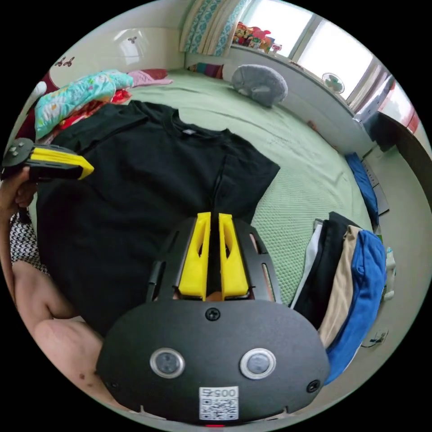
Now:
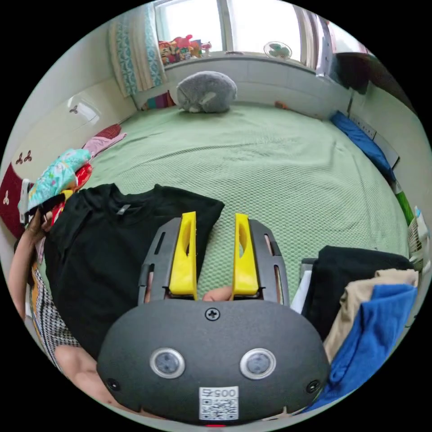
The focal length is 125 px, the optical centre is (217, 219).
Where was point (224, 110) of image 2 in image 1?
[267, 106]
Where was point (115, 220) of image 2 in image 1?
[177, 136]
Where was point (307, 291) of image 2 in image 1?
[320, 235]
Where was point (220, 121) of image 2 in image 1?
[265, 112]
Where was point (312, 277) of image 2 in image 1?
[323, 228]
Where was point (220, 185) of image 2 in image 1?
[271, 154]
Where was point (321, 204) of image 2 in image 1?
[326, 198]
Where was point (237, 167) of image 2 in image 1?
[281, 150]
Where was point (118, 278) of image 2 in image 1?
[170, 183]
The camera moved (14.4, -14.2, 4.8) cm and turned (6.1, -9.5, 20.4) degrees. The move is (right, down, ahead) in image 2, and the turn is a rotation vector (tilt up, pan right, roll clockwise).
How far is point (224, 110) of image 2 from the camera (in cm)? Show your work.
In image 1: (267, 106)
Lens distortion: too large to triangulate
Estimated depth ≈ 68.9 cm
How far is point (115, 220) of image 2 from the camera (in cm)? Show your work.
In image 1: (177, 136)
Lens distortion: too large to triangulate
Estimated depth ≈ 25.9 cm
